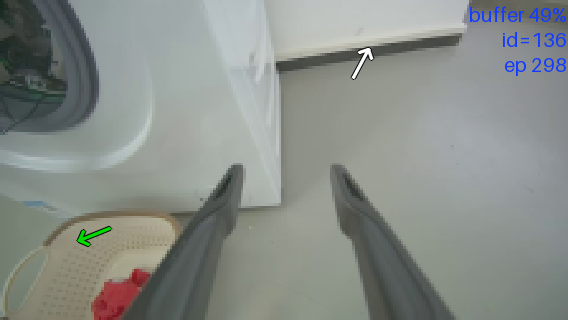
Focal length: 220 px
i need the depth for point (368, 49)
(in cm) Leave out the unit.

80.9

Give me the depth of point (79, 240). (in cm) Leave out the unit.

44.1

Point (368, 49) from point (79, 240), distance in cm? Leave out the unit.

101.4

